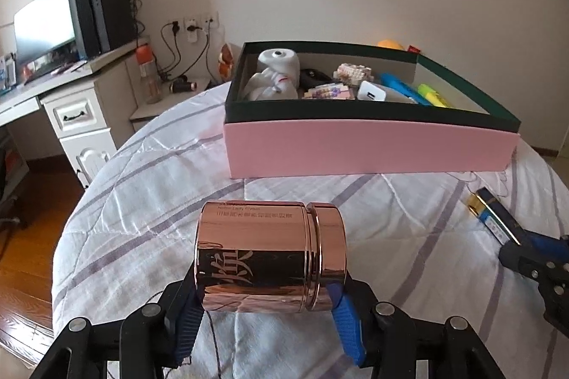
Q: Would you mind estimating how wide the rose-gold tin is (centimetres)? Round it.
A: 5
